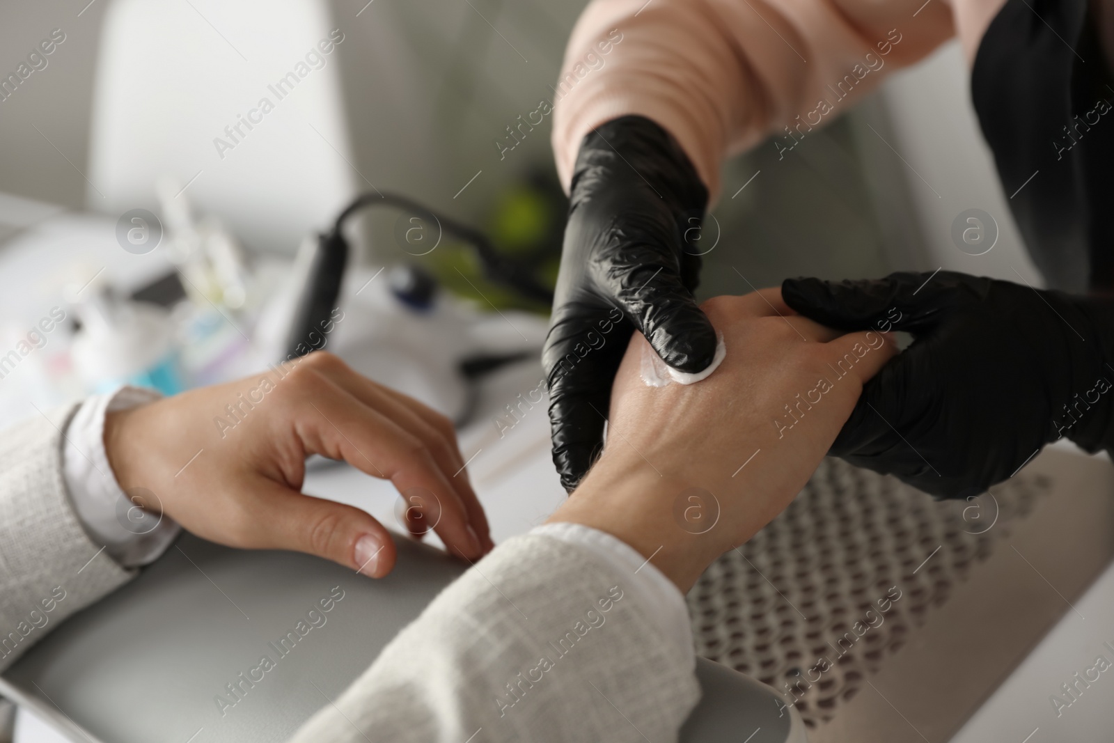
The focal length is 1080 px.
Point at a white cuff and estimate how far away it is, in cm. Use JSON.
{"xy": [103, 485], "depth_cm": 48.7}
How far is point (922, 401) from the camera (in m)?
0.442
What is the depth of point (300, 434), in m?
0.481
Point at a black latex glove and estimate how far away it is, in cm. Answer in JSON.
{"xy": [622, 276], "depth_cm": 46.8}
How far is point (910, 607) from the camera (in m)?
0.446
